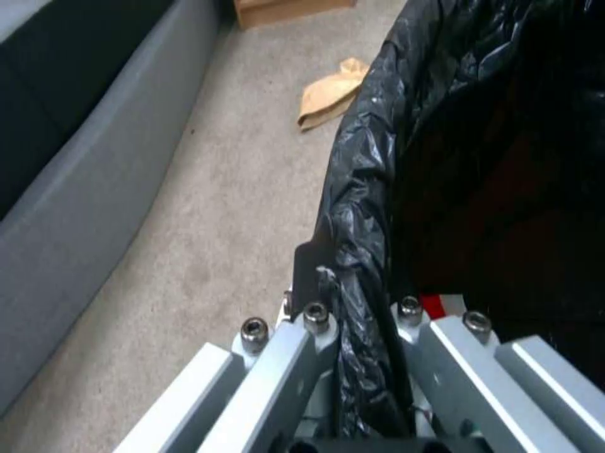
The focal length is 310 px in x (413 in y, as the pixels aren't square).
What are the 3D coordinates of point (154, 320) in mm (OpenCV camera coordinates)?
(-255, 118, 538)

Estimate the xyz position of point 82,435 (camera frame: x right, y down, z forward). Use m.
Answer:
(-0.329, 0.232, 0.463)

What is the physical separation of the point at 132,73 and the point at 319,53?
491mm

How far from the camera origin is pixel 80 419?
47.7 centimetres

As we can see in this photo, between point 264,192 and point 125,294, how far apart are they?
0.993 ft

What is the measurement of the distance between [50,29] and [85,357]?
0.403 m

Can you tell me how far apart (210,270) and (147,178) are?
9.73 inches

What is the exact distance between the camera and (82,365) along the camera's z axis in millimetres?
527

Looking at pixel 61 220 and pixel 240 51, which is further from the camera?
pixel 240 51

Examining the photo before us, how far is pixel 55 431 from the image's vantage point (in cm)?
47.7

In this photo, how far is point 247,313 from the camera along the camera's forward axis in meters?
0.505

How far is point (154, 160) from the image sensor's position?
0.694 meters

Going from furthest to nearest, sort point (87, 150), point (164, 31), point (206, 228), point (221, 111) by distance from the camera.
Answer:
point (221, 111)
point (164, 31)
point (206, 228)
point (87, 150)

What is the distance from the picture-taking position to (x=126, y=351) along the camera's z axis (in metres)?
0.520

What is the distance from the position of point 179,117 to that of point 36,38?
35.1 centimetres

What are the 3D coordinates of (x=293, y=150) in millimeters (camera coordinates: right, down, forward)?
(-18, -133, 685)

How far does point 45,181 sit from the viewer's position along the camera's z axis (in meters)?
0.479

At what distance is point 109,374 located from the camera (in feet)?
1.658

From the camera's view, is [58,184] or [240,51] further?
[240,51]

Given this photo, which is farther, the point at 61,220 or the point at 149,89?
the point at 149,89

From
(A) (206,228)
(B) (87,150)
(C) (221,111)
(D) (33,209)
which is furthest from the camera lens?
(C) (221,111)

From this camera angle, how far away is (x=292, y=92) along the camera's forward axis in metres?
0.808

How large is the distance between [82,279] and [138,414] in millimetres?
235
